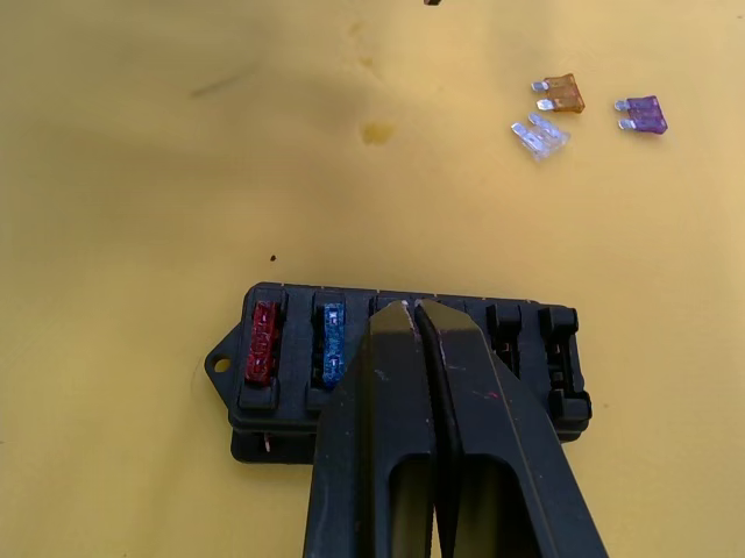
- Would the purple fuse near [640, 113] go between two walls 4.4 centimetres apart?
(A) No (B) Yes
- (B)
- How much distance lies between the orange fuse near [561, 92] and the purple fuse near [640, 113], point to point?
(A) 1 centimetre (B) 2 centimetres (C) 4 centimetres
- (C)
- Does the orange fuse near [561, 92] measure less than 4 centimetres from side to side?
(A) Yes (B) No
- (A)
